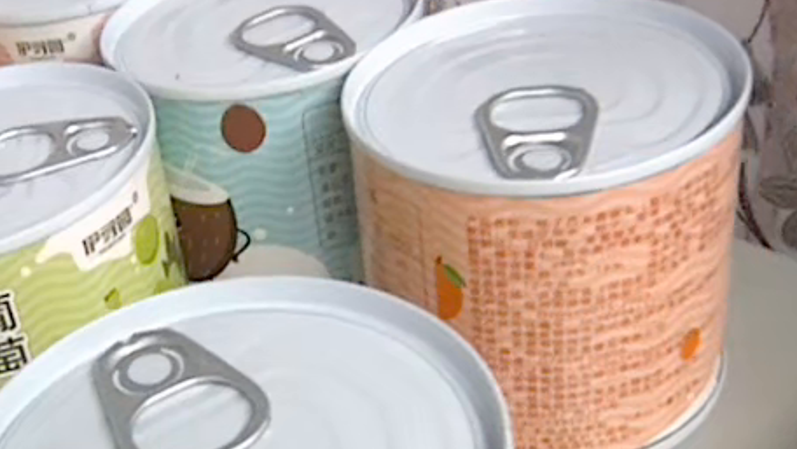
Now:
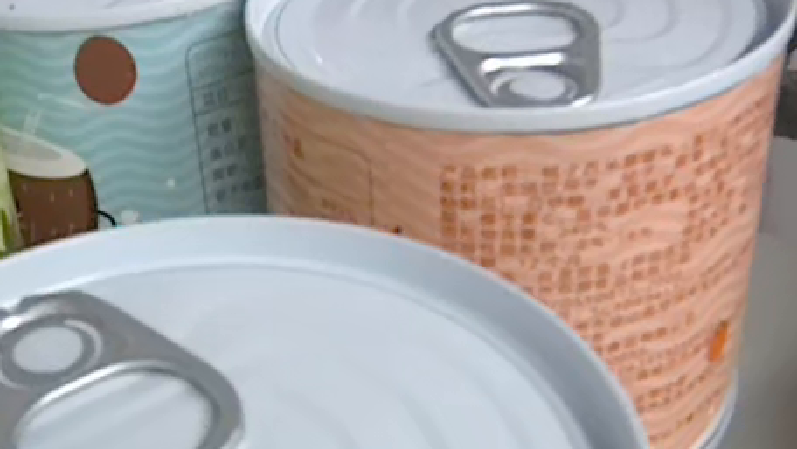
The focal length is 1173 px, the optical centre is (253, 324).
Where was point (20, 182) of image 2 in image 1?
[180, 207]
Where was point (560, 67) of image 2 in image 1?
[562, 143]
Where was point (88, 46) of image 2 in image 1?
[230, 111]
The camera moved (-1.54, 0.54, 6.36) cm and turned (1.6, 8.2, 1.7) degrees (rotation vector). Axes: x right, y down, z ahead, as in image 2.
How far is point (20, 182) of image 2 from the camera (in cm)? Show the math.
Match in image 1: (180, 207)
Lens distortion: small, but non-square pixels can throw off triangulation
Depth ≈ 19.1 cm
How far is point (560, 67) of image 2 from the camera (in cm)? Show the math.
Match in image 1: (562, 143)
Lens distortion: small, but non-square pixels can throw off triangulation
Depth ≈ 14.9 cm
